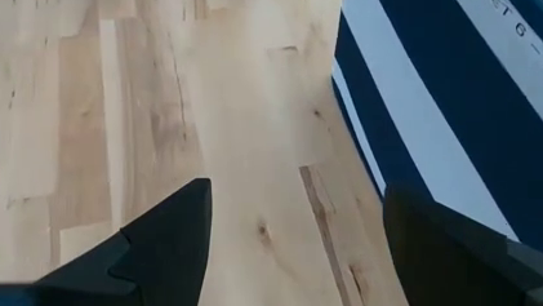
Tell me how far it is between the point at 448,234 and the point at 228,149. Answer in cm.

34.8cm

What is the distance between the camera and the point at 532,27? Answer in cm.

18.1cm

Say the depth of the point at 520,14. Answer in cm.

18.5cm

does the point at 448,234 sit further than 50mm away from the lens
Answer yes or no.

yes

